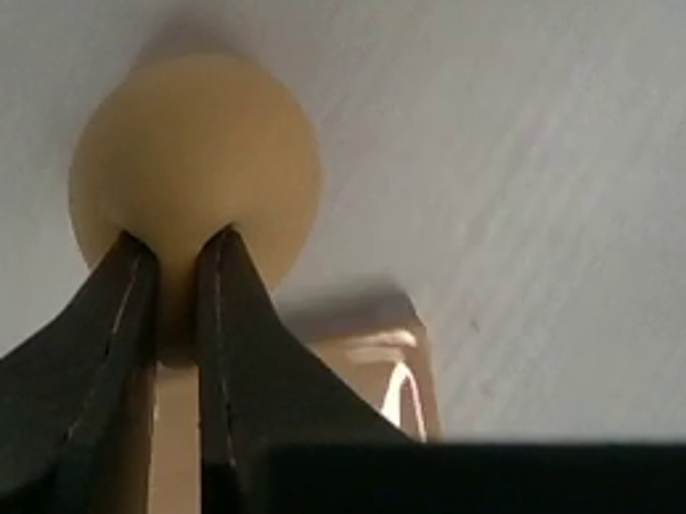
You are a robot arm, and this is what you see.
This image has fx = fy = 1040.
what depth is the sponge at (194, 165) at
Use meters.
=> around 0.141 meters
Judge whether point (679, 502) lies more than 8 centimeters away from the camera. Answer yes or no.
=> no
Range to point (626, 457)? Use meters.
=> around 0.036 meters
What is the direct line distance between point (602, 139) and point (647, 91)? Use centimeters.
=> around 1.2 centimeters
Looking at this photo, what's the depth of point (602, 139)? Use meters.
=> around 0.202 meters
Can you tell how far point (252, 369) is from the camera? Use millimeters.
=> around 94 millimeters
